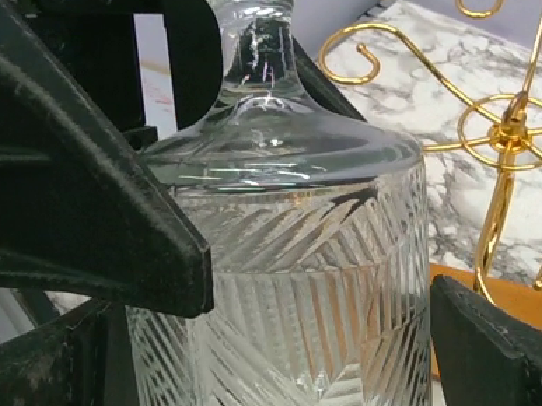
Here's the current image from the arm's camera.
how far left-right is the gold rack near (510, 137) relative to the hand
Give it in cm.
Right by 11.7 centimetres.
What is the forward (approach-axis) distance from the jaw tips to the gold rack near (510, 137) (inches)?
5.8 inches.
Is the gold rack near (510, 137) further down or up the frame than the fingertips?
Up.
